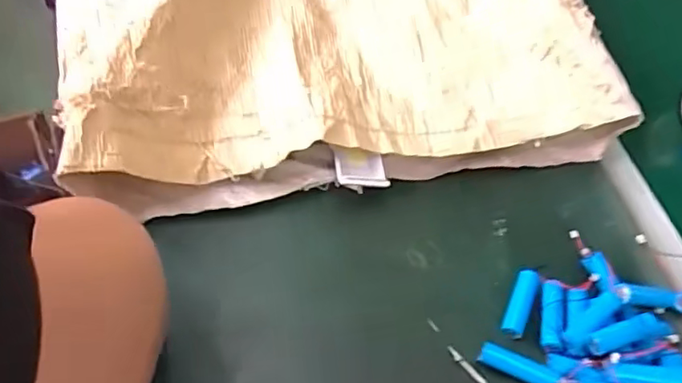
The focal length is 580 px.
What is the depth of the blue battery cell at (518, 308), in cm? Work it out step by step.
Edges: (532, 269), (510, 336)
Real span ≈ 5.1 cm
Apparent span = √((532 − 510)² + (336 − 269)²) = 71 px
Distance from the camera = focal length × real span / apparent span = 580 × 5.1 / 71 = 41.7 cm
